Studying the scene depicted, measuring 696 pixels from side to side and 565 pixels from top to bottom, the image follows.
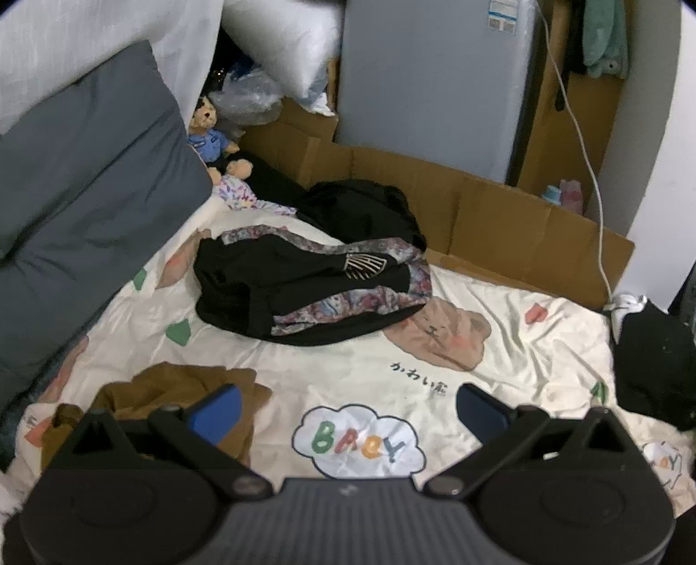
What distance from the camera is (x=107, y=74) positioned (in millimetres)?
443

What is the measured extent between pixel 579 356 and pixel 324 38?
0.911m

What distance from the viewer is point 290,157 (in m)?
0.869

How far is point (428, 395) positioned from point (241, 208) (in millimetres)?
603

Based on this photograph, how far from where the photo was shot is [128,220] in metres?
0.539

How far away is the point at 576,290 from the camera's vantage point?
0.684 metres

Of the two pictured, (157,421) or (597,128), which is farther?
(597,128)

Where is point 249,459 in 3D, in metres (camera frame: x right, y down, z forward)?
(-0.130, 0.229, 0.383)

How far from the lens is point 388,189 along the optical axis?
0.786 m

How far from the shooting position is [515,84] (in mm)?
594

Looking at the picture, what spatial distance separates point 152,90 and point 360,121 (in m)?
0.513

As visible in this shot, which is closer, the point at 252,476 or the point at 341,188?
the point at 252,476

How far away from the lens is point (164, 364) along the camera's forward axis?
0.432m

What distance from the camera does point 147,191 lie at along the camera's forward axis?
22.15 inches

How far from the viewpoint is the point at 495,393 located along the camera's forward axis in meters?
0.487

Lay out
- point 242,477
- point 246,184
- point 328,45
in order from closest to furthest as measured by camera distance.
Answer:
point 242,477
point 328,45
point 246,184

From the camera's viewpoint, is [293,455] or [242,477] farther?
[293,455]

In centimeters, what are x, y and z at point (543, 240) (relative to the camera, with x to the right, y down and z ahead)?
(44.9, -10.4, 67.7)

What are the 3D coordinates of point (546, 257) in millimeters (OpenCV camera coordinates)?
(466, -67, 694)

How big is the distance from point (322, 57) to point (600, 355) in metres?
0.927

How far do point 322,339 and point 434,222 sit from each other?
44.6 centimetres

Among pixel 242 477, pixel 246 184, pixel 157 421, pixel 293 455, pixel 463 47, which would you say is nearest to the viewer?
pixel 242 477

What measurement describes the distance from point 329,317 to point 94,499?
1.636ft
